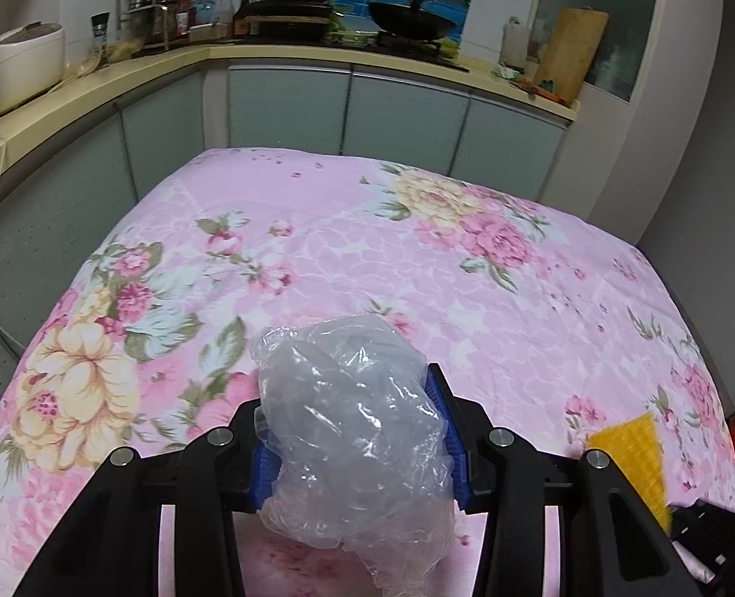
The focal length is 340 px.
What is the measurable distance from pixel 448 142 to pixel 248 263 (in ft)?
3.072

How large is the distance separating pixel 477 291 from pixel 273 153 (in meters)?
0.260

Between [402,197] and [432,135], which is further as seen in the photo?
[432,135]

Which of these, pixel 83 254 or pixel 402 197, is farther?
pixel 83 254

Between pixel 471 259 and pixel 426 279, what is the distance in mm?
56

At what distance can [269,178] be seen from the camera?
0.998ft

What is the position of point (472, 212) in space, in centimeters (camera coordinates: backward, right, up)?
(-33.4, 11.0, 8.9)

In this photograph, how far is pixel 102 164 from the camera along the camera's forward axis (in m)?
0.426

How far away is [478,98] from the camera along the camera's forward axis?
2.809 ft

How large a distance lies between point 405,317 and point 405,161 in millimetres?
910

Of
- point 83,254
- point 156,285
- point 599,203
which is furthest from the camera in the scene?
point 599,203

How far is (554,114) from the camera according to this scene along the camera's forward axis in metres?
0.870

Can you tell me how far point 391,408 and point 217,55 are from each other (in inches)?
41.28

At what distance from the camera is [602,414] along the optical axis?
194mm

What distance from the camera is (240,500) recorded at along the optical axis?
0.061 m

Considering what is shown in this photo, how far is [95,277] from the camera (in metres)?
0.193

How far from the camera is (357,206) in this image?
302 mm

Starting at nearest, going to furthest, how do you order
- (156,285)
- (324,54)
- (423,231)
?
(156,285), (423,231), (324,54)

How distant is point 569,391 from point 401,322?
0.135 meters

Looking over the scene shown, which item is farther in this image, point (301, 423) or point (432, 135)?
point (432, 135)

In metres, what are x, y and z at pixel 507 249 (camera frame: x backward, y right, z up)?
(-0.304, 0.135, 0.046)

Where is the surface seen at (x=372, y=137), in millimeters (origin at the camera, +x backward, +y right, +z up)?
(-950, 19, 491)

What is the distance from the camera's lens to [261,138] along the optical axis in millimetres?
927
